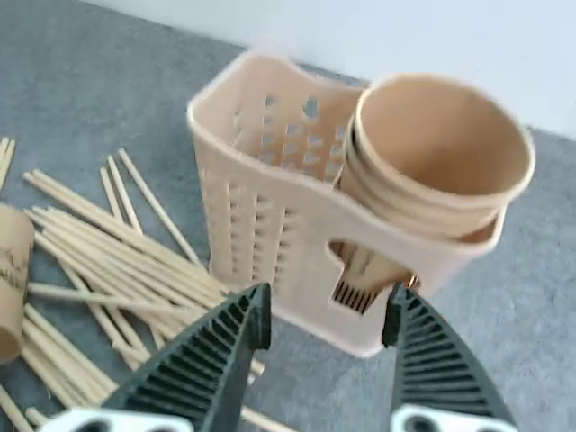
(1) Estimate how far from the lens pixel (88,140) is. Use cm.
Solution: Around 36.7 centimeters.
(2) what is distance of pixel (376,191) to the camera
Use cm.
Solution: Around 16.1 centimeters.
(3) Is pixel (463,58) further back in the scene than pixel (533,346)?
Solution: Yes.
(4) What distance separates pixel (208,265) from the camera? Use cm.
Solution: Around 31.3 centimeters.
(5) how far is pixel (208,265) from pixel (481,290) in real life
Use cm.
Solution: Around 22.2 centimeters.
